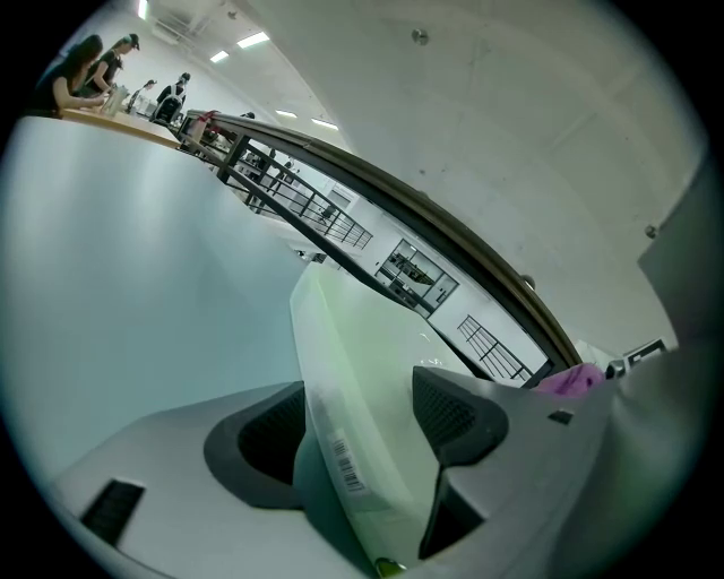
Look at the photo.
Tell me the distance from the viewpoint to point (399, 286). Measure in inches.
265.1
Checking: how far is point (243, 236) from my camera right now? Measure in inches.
10.1
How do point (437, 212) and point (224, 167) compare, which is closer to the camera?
point (437, 212)
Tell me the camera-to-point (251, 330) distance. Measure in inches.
5.4
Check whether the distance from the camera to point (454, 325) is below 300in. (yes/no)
yes
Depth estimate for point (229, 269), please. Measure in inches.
6.9
